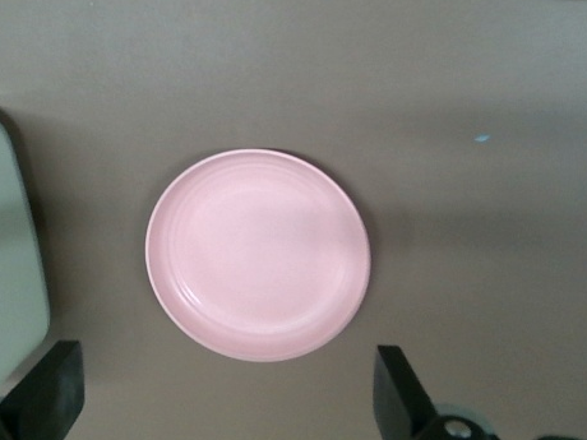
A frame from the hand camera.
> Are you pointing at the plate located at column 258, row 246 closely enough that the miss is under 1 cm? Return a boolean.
false
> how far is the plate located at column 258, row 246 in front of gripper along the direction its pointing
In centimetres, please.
Around 29.2 cm to go.
